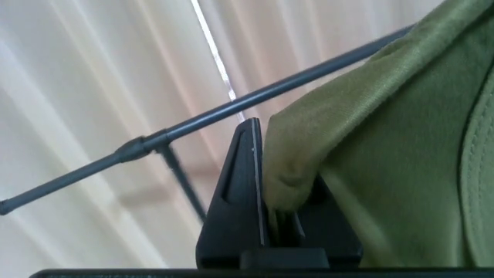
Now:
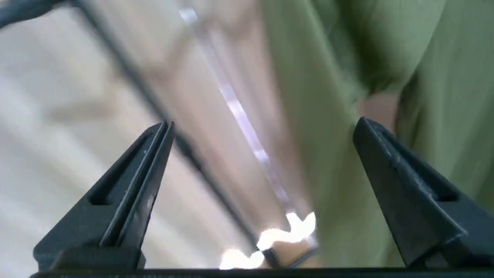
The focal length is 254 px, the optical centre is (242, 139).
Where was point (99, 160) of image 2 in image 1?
[149, 239]
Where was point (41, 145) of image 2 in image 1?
[106, 220]
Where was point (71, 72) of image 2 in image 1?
[144, 166]
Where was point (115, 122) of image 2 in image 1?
[168, 207]
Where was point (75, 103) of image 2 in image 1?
[141, 190]
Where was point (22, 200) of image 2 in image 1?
[80, 262]
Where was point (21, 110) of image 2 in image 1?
[100, 194]
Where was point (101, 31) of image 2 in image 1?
[177, 174]
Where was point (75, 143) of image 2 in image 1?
[133, 223]
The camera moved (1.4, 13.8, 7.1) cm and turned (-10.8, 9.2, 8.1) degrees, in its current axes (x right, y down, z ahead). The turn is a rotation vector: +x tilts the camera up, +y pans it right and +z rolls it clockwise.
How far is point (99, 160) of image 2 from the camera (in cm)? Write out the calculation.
Match in image 1: (149, 239)
Lens distortion: small
Without the rotation = (149, 239) rotated by (10.8, -9.2, -8.1) degrees = (119, 207)
Disparity in y = 207 − 160 = 47 px
Pixels from centre = 207 − 139 = 68 px
Depth = (focal length × move down − pixels from centre × move ahead) / disparity = (254 × 13.8 − 68 × 7.1) / 47 = (3505.2 − 482.8) / 47 = 3022.4 / 47 = 64.3 cm
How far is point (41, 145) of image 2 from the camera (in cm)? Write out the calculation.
Match in image 1: (106, 220)
Lens distortion: small
Without the rotation = (106, 220) rotated by (10.8, -9.2, -8.1) degrees = (68, 197)
Disparity in y = 197 − 145 = 52 px
Pixels from centre = 197 − 139 = 58 px
Depth = (focal length × move down − pixels from centre × move ahead) / disparity = (254 × 13.8 − 58 × 7.1) / 52 = (3505.2 − 411.8) / 52 = 3093.4 / 52 = 59.5 cm
